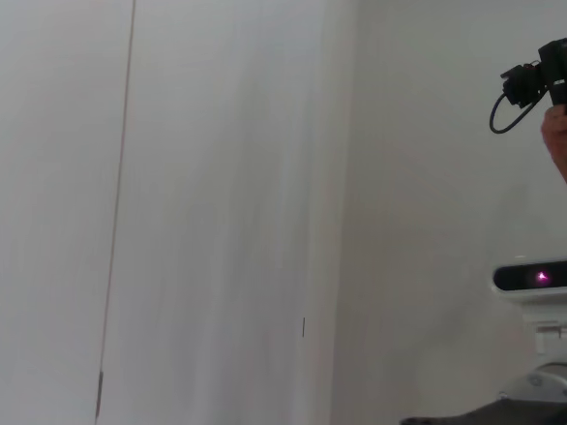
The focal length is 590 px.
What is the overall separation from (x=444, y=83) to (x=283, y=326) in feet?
2.909

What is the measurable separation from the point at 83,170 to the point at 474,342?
1.272 meters

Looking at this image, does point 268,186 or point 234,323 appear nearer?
point 234,323

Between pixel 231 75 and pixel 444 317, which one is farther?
pixel 444 317

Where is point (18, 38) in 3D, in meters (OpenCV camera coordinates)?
(-0.201, -0.132, 0.446)

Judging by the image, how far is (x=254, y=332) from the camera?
3.170ft

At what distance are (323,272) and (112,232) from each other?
90.3cm

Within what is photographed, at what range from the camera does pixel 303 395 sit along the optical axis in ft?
4.218

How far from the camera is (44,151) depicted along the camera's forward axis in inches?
18.74

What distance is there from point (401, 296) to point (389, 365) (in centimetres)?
18.4

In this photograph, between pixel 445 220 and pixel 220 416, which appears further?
pixel 445 220

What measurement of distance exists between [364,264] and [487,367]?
40.0 cm

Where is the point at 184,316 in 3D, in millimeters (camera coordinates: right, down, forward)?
(-122, 127, 722)

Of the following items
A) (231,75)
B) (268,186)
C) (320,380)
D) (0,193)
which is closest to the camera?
(0,193)

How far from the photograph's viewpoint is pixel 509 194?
156.7cm

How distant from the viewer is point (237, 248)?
0.876 metres

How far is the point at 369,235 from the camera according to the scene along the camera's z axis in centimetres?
163.8

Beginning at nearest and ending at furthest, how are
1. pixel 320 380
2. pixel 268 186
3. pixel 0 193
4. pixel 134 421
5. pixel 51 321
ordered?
pixel 0 193
pixel 51 321
pixel 134 421
pixel 268 186
pixel 320 380

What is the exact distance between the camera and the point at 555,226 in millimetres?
1533

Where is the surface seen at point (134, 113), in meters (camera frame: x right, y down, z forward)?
(-0.152, -0.101, 0.601)

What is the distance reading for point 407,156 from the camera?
163.9cm

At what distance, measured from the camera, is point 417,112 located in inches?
64.85

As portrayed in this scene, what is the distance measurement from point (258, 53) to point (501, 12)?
0.980 metres
